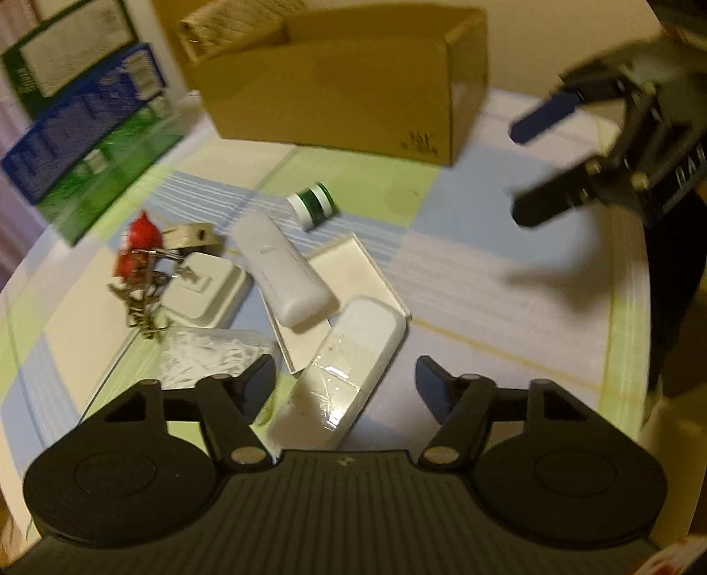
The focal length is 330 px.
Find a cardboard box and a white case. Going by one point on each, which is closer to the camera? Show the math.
Cardboard box: pixel (389, 78), depth ≈ 24.5 cm
White case: pixel (293, 290), depth ≈ 21.2 cm
Depths: 21.2 < 24.5
Answer: white case
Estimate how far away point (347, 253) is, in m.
0.257
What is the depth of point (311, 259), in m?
0.261
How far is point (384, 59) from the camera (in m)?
0.230
